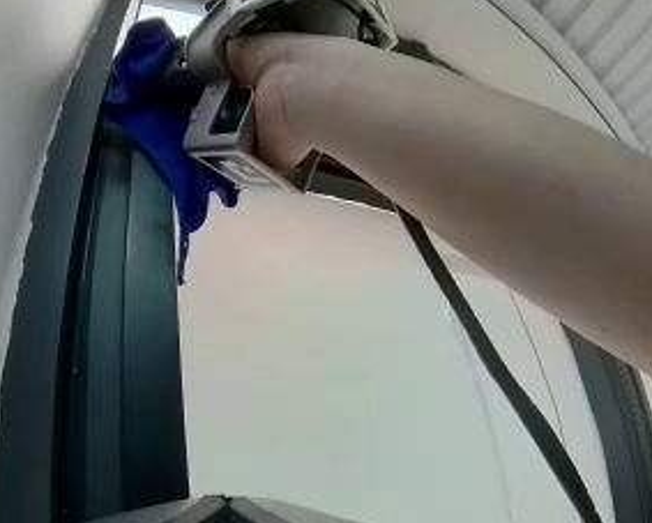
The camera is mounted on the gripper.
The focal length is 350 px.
Hey, which is nearer the camera, the spot at (247, 56) or the spot at (169, 127)? -> the spot at (247, 56)
dist the spot at (247, 56) to the cloth seen at (157, 125) (millimetres)? -> ~96 millimetres
In terms of depth, which comes first from the camera: the spot at (420, 473) or the cloth seen at (157, 125)? -> the cloth seen at (157, 125)
Estimate how far the spot at (169, 127) lies from the spot at (231, 383) in the physical scene. Answer in millimetres. -> ~215 millimetres
depth from camera for the spot at (100, 314)
Answer in millimetres. -> ~172 millimetres
Which of these is closer to the viewer: the spot at (180, 390) or the spot at (231, 383)? -> the spot at (180, 390)
camera to the spot at (273, 434) distance pls
Answer in millimetres. -> ~266 millimetres
